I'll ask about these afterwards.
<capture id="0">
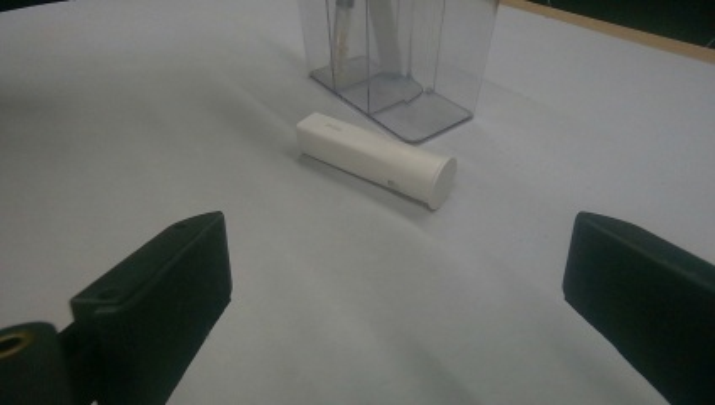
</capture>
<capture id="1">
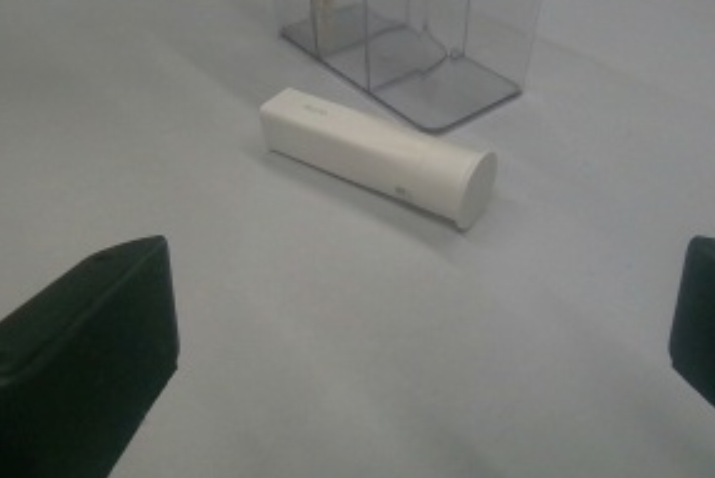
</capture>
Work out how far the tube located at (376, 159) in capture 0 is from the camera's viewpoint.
18.1 cm.
